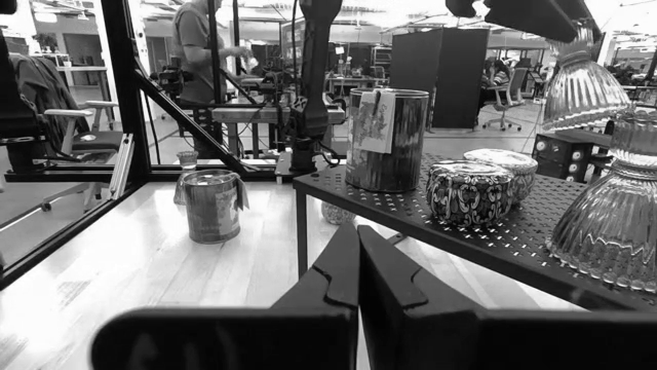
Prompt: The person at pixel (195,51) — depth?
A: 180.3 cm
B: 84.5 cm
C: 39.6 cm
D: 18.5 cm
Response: A: 180.3 cm

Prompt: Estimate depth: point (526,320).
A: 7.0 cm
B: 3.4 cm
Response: B: 3.4 cm

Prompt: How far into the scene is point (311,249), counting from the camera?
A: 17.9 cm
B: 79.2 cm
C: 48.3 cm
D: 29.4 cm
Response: C: 48.3 cm

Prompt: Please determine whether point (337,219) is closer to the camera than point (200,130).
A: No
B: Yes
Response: B: Yes

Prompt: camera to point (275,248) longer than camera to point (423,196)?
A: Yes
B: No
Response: A: Yes

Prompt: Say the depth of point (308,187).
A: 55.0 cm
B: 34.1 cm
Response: B: 34.1 cm

